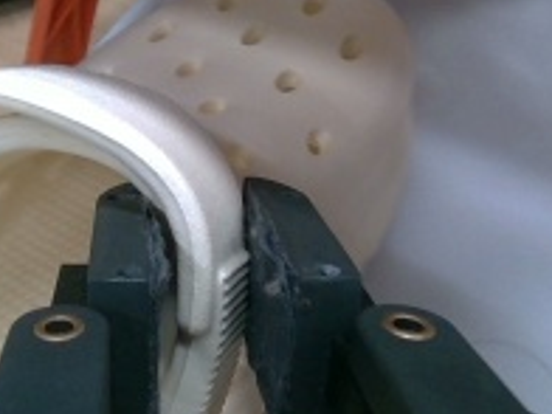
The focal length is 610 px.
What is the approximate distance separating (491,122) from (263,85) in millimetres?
126

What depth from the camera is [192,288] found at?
9.2 cm

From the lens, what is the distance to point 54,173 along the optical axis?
0.165 metres

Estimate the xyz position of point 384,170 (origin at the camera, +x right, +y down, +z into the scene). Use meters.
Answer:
(0.027, -0.009, 0.167)

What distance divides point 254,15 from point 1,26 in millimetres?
160

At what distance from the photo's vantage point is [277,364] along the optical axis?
8.5cm

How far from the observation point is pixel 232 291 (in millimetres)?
96

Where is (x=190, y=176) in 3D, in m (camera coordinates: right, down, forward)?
(-0.014, -0.005, 0.095)

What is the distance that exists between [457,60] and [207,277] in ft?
0.666

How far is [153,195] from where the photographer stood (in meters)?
0.093

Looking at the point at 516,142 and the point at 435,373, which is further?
the point at 516,142

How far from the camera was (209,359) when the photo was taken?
94 millimetres

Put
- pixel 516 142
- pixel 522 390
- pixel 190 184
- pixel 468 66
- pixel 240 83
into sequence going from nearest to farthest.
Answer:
1. pixel 190 184
2. pixel 240 83
3. pixel 522 390
4. pixel 516 142
5. pixel 468 66

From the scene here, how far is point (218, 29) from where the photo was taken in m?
0.167

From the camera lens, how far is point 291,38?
165mm

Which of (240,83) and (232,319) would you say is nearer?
(232,319)

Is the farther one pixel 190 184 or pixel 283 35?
pixel 283 35

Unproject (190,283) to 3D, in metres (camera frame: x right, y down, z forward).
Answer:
(-0.013, 0.011, 0.092)

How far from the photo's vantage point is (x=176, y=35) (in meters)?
0.166

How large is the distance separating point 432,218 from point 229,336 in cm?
13.8

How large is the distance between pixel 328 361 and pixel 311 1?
119mm

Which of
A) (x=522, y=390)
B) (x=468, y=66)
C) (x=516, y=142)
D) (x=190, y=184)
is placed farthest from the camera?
(x=468, y=66)

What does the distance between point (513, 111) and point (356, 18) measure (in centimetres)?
10.6
